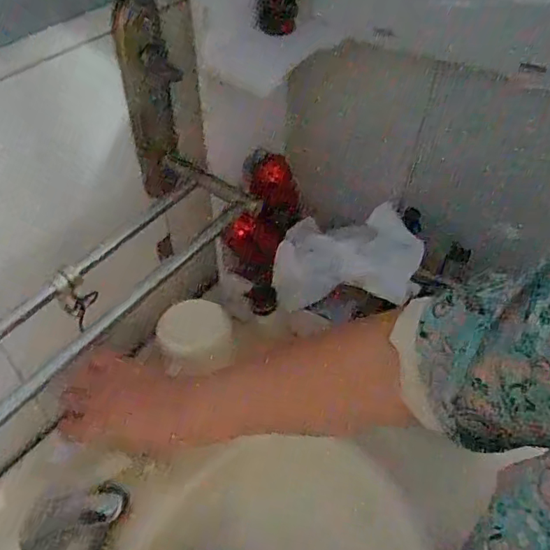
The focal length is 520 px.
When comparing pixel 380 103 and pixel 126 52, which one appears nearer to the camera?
pixel 126 52

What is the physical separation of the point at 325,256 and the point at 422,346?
0.736 ft

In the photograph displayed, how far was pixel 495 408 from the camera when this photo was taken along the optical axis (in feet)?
1.013

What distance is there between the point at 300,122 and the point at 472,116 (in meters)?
0.157

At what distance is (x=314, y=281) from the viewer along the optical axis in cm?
56.4

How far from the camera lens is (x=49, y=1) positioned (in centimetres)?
69.3

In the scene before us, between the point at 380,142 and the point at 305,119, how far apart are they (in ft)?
0.248

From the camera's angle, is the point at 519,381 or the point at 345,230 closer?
the point at 519,381

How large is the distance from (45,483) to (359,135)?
45.1 centimetres

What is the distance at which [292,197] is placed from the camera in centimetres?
54.5

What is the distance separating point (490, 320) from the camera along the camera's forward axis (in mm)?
315

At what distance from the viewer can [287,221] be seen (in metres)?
0.555

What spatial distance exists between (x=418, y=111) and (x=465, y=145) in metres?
0.051

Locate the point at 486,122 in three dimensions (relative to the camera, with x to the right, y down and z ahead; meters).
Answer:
(0.174, -0.125, 0.424)

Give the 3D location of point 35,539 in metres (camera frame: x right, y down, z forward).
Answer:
(-0.199, 0.220, 0.429)

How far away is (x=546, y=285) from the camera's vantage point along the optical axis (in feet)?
0.952

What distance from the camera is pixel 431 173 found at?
0.481m

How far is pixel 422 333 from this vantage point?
35.0 cm

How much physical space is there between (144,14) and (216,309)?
0.291m

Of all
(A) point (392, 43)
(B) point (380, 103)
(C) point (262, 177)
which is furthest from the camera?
(C) point (262, 177)

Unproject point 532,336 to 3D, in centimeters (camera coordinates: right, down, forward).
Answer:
(14.2, 3.4, 28.7)

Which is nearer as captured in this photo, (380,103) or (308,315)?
(380,103)

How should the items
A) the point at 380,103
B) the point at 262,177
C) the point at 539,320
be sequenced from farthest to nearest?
the point at 262,177 → the point at 380,103 → the point at 539,320
